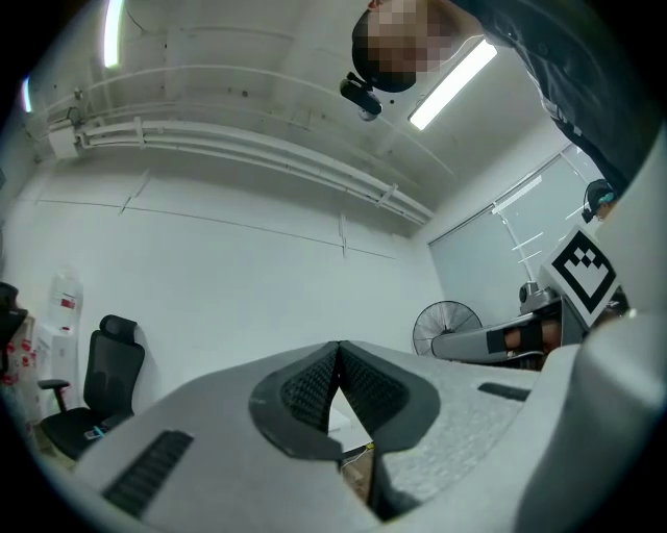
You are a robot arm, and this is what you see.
Along the camera's viewing axis, the surface at (212,191) is 136 cm out.
Measured in 3D, the distance from the surface at (400,217) to the surface at (394,287) is 158 cm.
The depth at the surface at (394,287) is 193 cm.
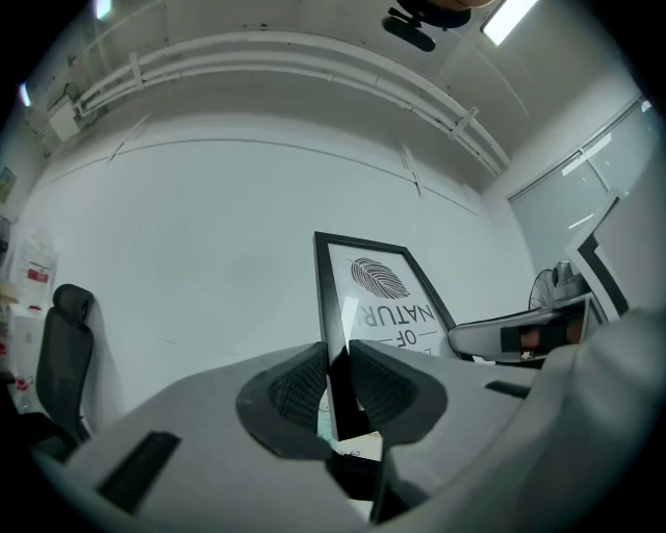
Along the camera's viewing axis, the surface at (395,170) is 102 cm out.
Measured in 3D, the distance from the surface at (292,166) to the surface at (395,170) is 75 cm.
The depth at the surface at (292,166) is 76 cm.
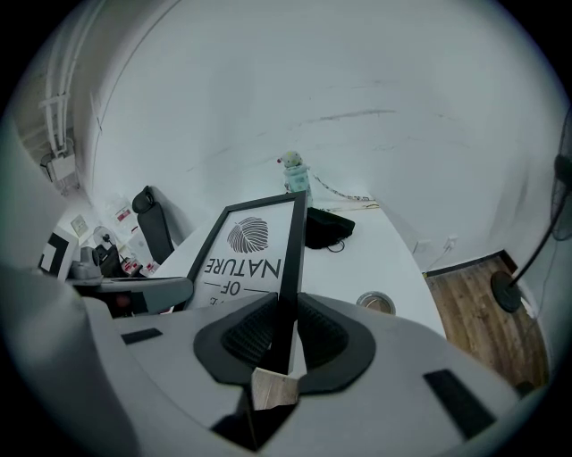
Along the camera's viewing axis, the surface at (392,298) is 19 cm out.
Measured in 3D, the distance from the surface at (392,298) to the surface at (162,213) is 127 cm.
The depth at the surface at (176,284) is 11 cm.
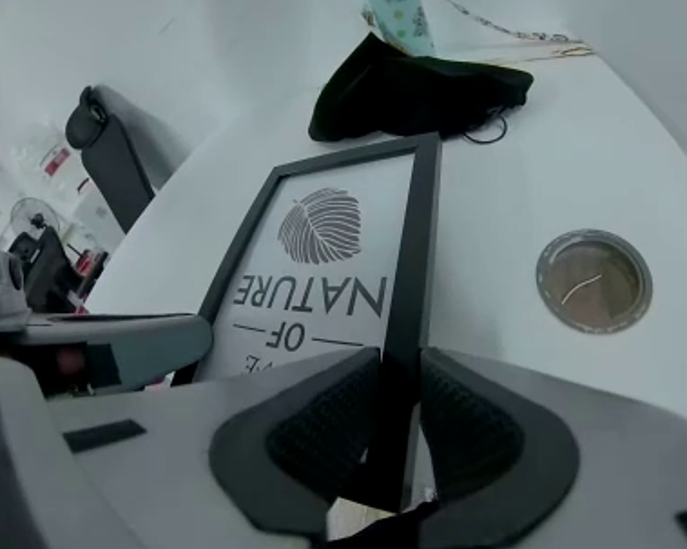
Along the camera's viewing axis, the surface at (203,187) is 47 cm out.
Measured in 3D, the distance from the surface at (555,178) to the surface at (203,187) is 53 cm.
The depth at the surface at (167,189) is 60 cm.
